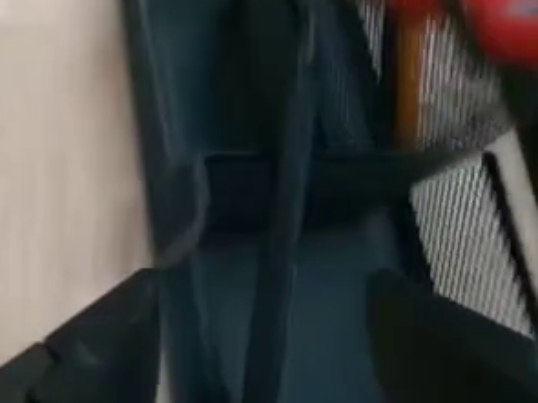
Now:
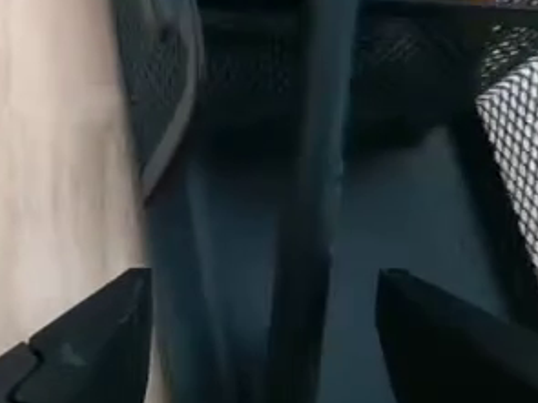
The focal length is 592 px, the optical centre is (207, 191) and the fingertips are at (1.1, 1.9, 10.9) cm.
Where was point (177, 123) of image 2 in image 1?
[189, 237]
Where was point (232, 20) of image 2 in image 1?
[229, 162]
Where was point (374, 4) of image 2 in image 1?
[325, 159]
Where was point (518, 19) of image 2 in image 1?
[434, 154]
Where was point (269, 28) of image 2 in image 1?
[252, 168]
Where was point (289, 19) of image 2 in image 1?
[266, 164]
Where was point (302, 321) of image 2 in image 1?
[270, 362]
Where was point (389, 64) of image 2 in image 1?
[342, 172]
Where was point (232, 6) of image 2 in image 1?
[228, 161]
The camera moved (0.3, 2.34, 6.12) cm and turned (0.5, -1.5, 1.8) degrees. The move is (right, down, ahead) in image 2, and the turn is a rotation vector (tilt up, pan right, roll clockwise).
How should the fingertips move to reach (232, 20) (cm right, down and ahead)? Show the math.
Same point in image 1: (229, 162)
Lens distortion: small
Corrected for the turn = (229, 162) rotated by (-0.5, 1.5, -1.8) degrees = (244, 166)
Parallax in y = 166 - 20 = 146 px
Pixels from centre = 166 - 191 = -25 px
Depth = (focal length × move down - pixels from centre × move ahead) / parallax = (592 × 2.34 - (-25) × 6.12) / 146 = (1385.28 - (-153)) / 146 = 1538.28 / 146 = 10.5 cm
Right of the camera = (x - centre x) × depth / focal length = (232 - 207) × 10.5 / 592 = 0.4 cm
Down from the camera = (y - centre y) × depth / focal length = (20 - 191) × 10.5 / 592 = -3.0 cm
Offset = (right, down, depth) - fingertips = (0.4, -3.0, 10.5) - (1.1, 1.9, 10.9) = (-0.7, -4.9, -0.4) cm
Is that point where the fingertips would close? no
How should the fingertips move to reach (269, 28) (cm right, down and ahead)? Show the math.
Same point in image 1: (252, 168)
Lens distortion: small
Corrected for the turn = (252, 168) rotated by (-0.5, 1.5, -1.8) degrees = (267, 171)
Parallax in y = 171 - 28 = 143 px
Pixels from centre = 171 - 191 = -20 px
Depth = (focal length × move down - pixels from centre × move ahead) / parallax = (592 × 2.34 - (-20) × 6.12) / 143 = (1385.28 - (-122.4)) / 143 = 1507.68 / 143 = 10.5 cm
Right of the camera = (x - centre x) × depth / focal length = (269 - 207) × 10.5 / 592 = 1.1 cm
Down from the camera = (y - centre y) × depth / focal length = (28 - 191) × 10.5 / 592 = -2.9 cm
Offset = (right, down, depth) - fingertips = (1.1, -2.9, 10.5) - (1.1, 1.9, 10.9) = (0.0, -4.8, -0.4) cm
Is that point where the fingertips would close? no
